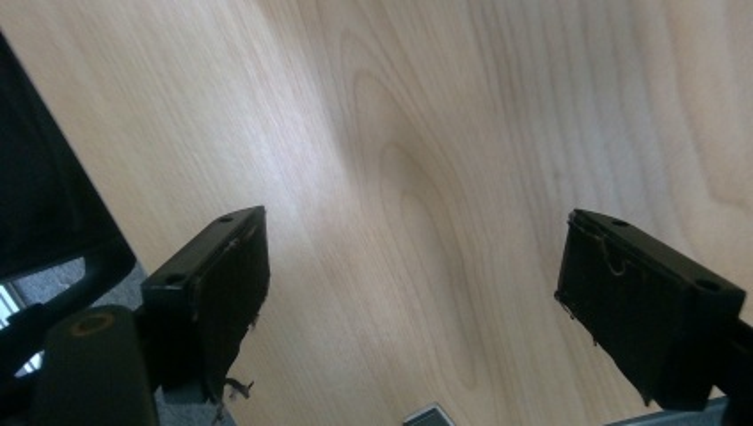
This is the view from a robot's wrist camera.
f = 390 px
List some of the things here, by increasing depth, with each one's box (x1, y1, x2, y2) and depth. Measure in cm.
- black plastic object: [30, 305, 158, 426], 6.4 cm
- black plastic object: [142, 206, 270, 403], 8.2 cm
- black plastic object: [556, 209, 744, 410], 8.2 cm
- black plastic object: [0, 34, 135, 387], 23.1 cm

